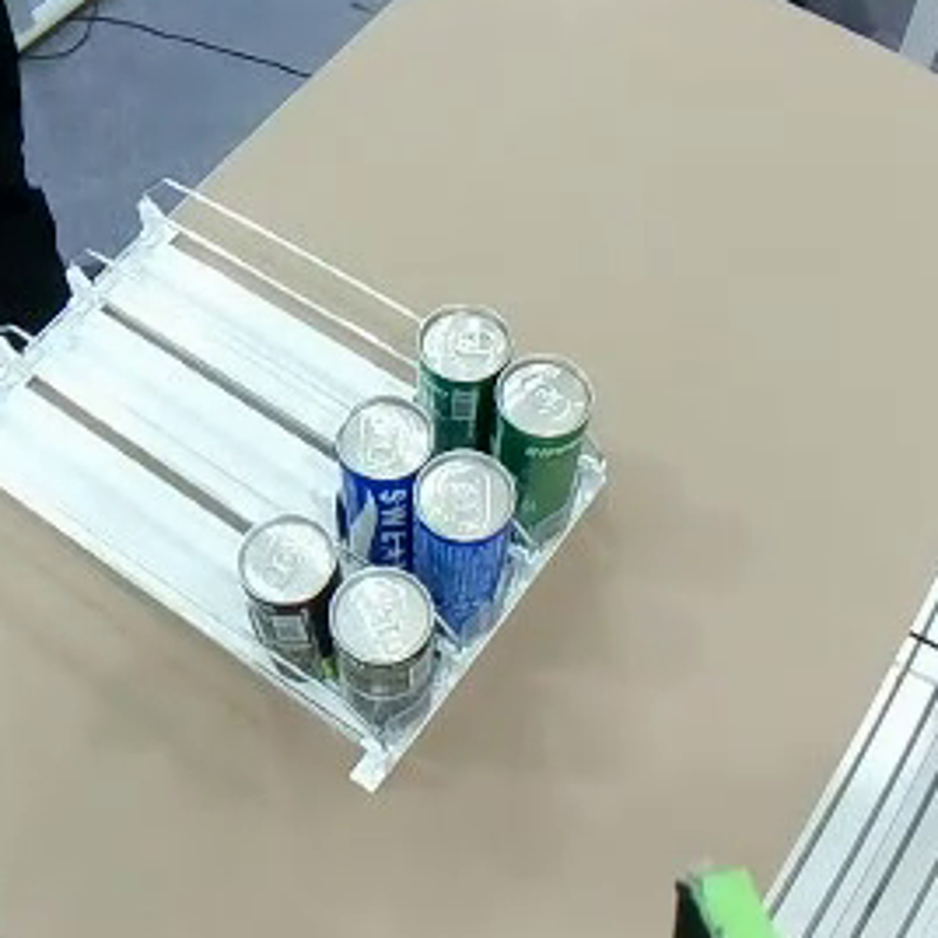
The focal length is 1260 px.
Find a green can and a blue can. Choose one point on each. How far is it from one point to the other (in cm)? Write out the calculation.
Green can: pixel (540, 397), depth: about 65.4 cm
Blue can: pixel (463, 498), depth: about 62.8 cm
Difference in the image plane: about 6.9 cm
Depth difference = 65.4 - 62.8 = 2.6 cm
Total distance = sqrt(difference in the image plane^2 + depth difference^2) = sqrt(6.9^2 + 2.6^2) = 7.4 cm
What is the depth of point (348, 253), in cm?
88.0
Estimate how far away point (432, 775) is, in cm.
70.6
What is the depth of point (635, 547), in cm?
76.4
